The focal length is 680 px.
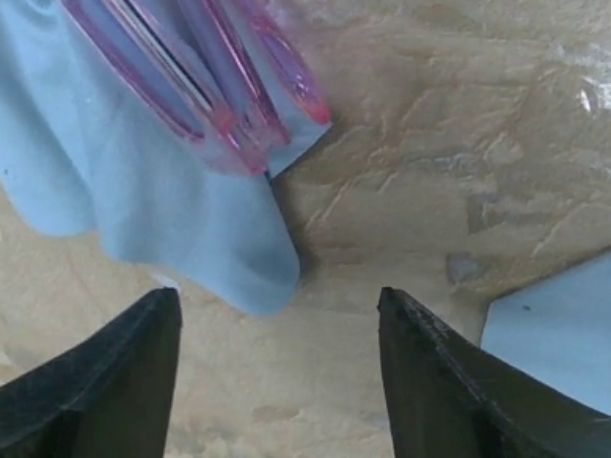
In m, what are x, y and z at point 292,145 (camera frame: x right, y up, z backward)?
(-0.003, 0.018, -0.145)

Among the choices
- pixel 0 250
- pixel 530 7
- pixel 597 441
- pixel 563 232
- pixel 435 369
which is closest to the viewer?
pixel 597 441

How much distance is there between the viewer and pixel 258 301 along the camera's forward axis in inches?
6.67

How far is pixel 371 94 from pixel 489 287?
0.176ft

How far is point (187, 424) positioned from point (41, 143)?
3.69 inches

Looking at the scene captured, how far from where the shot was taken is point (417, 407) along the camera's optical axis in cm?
11.0

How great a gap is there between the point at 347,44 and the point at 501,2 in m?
0.03

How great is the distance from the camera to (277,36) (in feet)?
0.46

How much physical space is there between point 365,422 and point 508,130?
91 mm

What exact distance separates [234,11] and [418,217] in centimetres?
6.2

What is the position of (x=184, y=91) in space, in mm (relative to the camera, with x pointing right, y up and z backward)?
(-22, 25, -125)

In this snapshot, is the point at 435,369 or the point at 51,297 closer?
the point at 435,369

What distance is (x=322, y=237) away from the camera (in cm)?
16.3

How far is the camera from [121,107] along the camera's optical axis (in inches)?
5.96

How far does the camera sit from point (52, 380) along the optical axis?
0.09 metres

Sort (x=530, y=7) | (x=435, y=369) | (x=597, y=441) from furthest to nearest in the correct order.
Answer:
(x=530, y=7)
(x=435, y=369)
(x=597, y=441)

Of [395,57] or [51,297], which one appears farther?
[51,297]

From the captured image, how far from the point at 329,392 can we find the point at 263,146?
0.08 metres

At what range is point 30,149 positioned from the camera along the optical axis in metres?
0.17

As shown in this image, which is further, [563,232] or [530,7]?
[563,232]

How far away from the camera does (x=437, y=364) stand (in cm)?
10.0

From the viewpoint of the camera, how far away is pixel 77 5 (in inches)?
4.78

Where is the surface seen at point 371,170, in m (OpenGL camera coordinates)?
(0.014, 0.013, -0.153)
